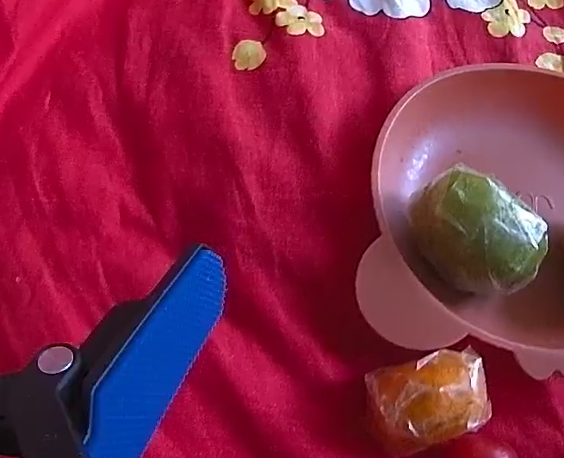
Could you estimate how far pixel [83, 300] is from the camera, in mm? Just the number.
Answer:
203
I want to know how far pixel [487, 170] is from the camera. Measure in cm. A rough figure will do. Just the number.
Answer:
22
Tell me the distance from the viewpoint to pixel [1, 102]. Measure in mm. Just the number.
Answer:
236
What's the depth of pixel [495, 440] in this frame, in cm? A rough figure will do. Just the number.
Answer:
17
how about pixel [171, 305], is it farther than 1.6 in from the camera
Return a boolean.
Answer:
True
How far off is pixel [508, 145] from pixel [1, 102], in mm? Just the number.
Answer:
249
